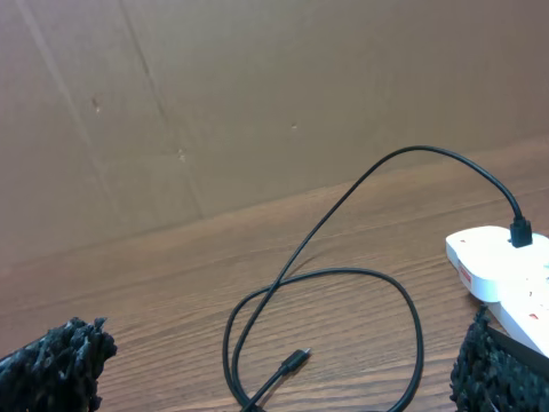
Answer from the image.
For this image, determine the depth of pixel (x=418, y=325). 319 mm
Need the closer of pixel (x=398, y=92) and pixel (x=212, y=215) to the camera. pixel (x=398, y=92)
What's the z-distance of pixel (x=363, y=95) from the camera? 573 mm
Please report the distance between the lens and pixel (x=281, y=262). 467 mm
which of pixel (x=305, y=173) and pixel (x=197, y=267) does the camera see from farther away pixel (x=305, y=173)
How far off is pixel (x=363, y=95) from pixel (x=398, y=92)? 55 mm
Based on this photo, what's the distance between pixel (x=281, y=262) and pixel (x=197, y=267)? 125 mm
